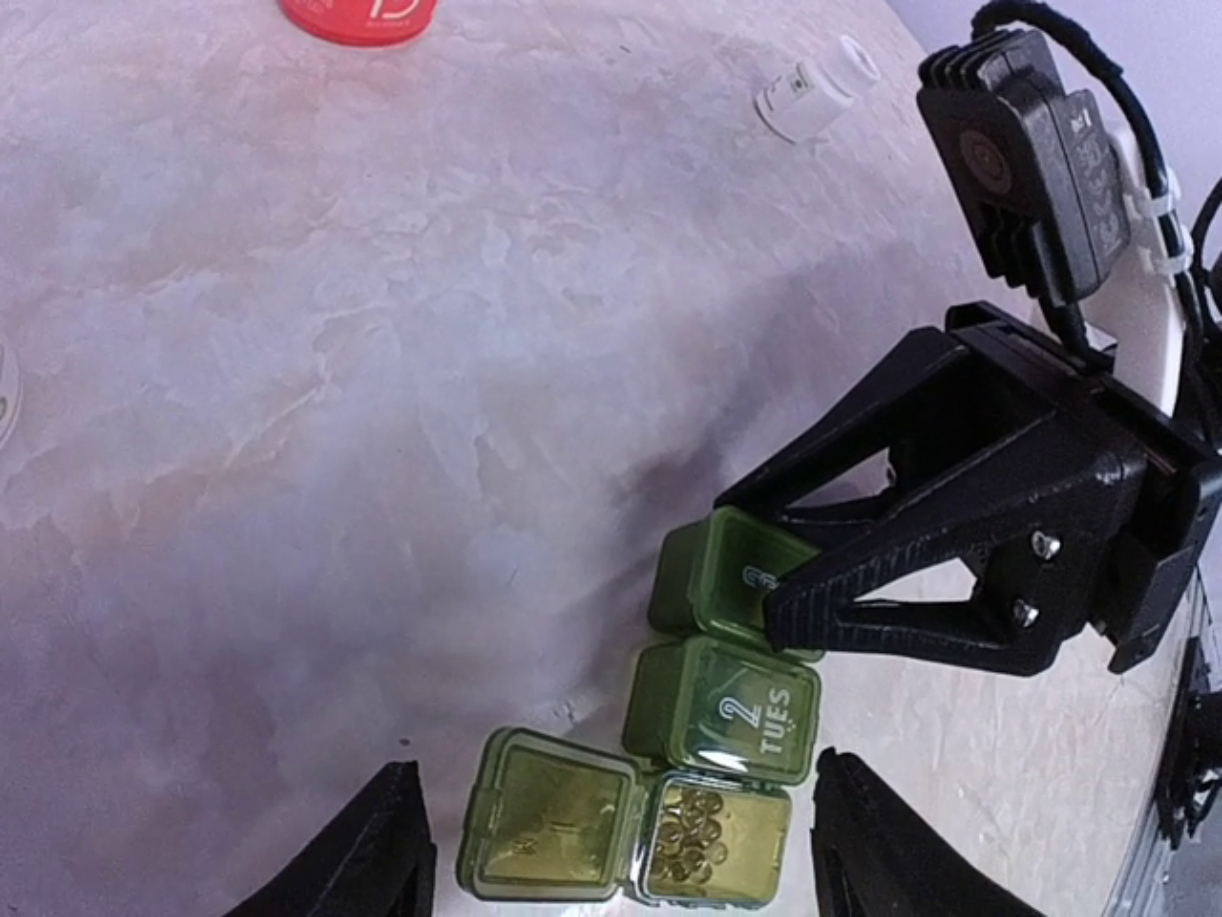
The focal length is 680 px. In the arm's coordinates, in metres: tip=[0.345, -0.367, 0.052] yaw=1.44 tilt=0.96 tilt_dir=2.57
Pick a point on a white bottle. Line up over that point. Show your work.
White bottle: at (812, 94)
Where the gripper would land: (574, 785)
Error right in the image ≈ 0.107 m
Error up in the image ≈ 0.242 m
Image right, in the arm's axes = (cos(yaw), sin(yaw)) = (cos(1.44), sin(1.44)) = (0.130, 0.991)
Image up, in the arm's axes = (-sin(yaw), cos(yaw)) = (-0.991, 0.130)
Move = error right × image right + error up × image up = 0.107 × (0.130, 0.991) + 0.242 × (-0.991, 0.130) = (-0.226, 0.137) m
Target = tip + move = (0.345, -0.367) + (-0.226, 0.137) = (0.119, -0.230) m
Distance to move = √((-0.226)² + 0.137²) = 0.264 m
Lined up before the move (within 0.02 m)? 0.264 ≥ 0.02, so no
